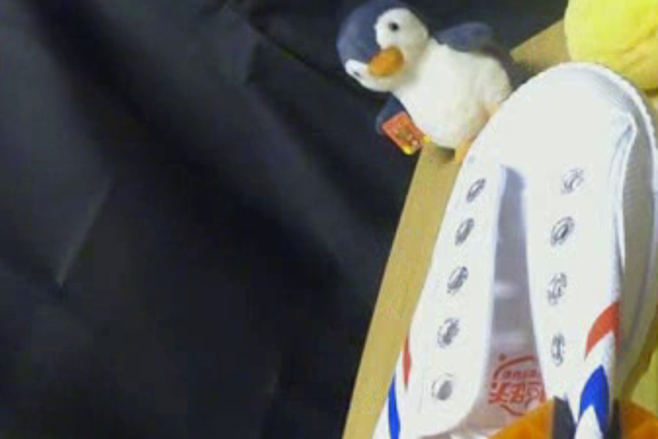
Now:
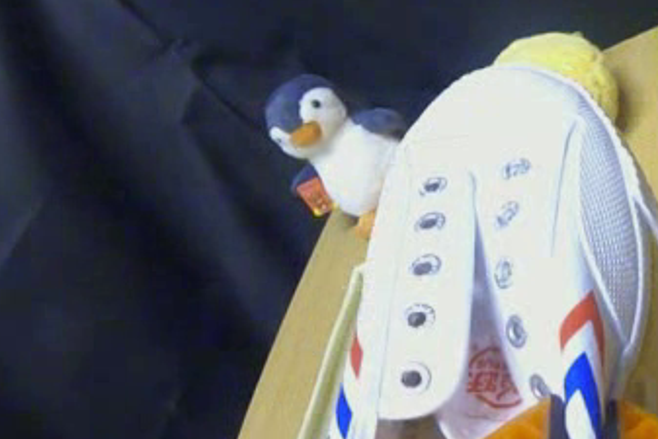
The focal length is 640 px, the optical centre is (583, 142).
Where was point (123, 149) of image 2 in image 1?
[189, 118]
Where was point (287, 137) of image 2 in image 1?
[366, 68]
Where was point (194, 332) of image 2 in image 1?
[290, 303]
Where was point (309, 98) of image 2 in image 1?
[385, 21]
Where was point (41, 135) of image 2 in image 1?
[97, 117]
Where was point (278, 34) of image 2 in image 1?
out of view
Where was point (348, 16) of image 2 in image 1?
out of view
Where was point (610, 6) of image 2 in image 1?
out of view
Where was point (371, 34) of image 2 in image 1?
out of view
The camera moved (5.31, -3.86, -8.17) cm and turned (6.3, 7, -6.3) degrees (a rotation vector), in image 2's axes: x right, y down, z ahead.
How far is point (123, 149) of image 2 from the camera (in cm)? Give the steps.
In image 1: (189, 118)
Lens distortion: too large to triangulate
Depth ≈ 91.1 cm
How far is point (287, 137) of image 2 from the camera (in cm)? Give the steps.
In image 1: (366, 68)
Lens distortion: too large to triangulate
Depth ≈ 67.0 cm
